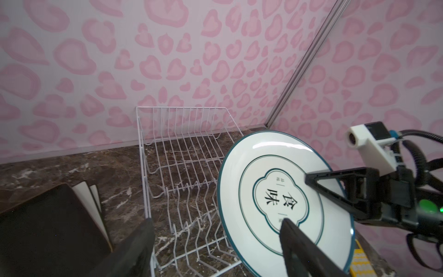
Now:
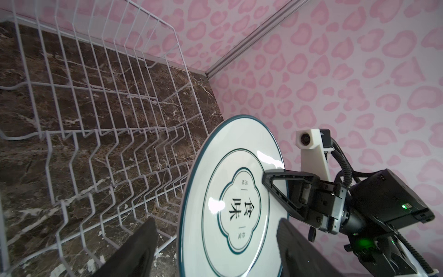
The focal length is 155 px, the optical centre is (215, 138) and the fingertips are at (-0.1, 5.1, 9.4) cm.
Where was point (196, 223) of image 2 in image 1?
[236, 209]
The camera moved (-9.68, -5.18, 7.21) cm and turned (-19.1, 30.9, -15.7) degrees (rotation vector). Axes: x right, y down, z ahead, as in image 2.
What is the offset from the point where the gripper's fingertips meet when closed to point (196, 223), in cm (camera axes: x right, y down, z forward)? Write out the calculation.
In image 1: (236, 209)
Lens distortion: small
Corrected for the turn = (236, 209) rotated by (19.1, -30.9, 15.7) degrees = (137, 148)
Disparity in y = 148 - 223 = -75 px
Pixels from centre = 148 - 138 = 10 px
Depth = (focal length * move down - pixels from centre * move ahead) / disparity = (155 * (-5.18) - 10 * 7.21) / (-75) = (-802.9 - 72.1) / (-75) = -875 / (-75) = 11.7 cm
Right of the camera: about -1.4 cm
Down from the camera: about 6.0 cm
From the fingertips = (right, down, depth) - fingertips = (-1.4, 6.0, 11.7) - (-0.1, 5.1, 9.4) = (-1.3, 0.9, 2.3) cm
Between the fingers? no
